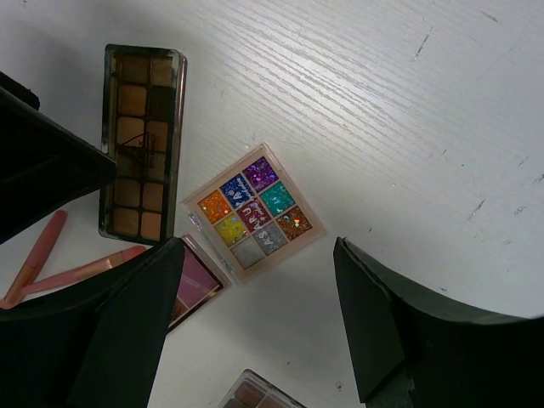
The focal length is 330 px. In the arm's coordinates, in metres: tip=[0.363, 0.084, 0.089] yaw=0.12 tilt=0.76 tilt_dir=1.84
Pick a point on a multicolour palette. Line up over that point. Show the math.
Multicolour palette: at (256, 217)
Spot straight below the gripper: (278, 219)
Error right in the picture ≈ -0.014 m
Error up in the picture ≈ 0.002 m
Picture right, in the arm's axes = (cos(yaw), sin(yaw)) = (cos(0.12), sin(0.12)) = (0.993, 0.120)
Picture up, in the arm's axes = (-sin(yaw), cos(yaw)) = (-0.120, 0.993)
Move = error right × picture right + error up × picture up = -0.014 × (0.993, 0.120) + 0.002 × (-0.120, 0.993) = (-0.014, 0.000) m
New position = tip + move = (0.363, 0.084) + (-0.014, 0.000) = (0.349, 0.084) m
Distance to move = √((-0.014)² + 0.000²) = 0.014 m
Lined up before the move (within 0.02 m)? 0.014 < 0.02, so yes
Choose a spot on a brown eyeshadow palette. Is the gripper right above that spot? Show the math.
Brown eyeshadow palette: at (144, 81)
Spot straight below the gripper: (278, 219)
Error right in the picture ≈ -0.088 m
Error up in the picture ≈ 0.089 m
Picture right, in the arm's axes = (cos(yaw), sin(yaw)) = (cos(0.12), sin(0.12)) = (0.993, 0.120)
Picture up, in the arm's axes = (-sin(yaw), cos(yaw)) = (-0.120, 0.993)
Move = error right × picture right + error up × picture up = -0.088 × (0.993, 0.120) + 0.089 × (-0.120, 0.993) = (-0.098, 0.078) m
New position = tip + move = (0.363, 0.084) + (-0.098, 0.078) = (0.265, 0.162) m
Distance to move = √((-0.098)² + 0.078²) = 0.125 m
Lined up (within 0.02 m)? 0.125 ≥ 0.02, so no
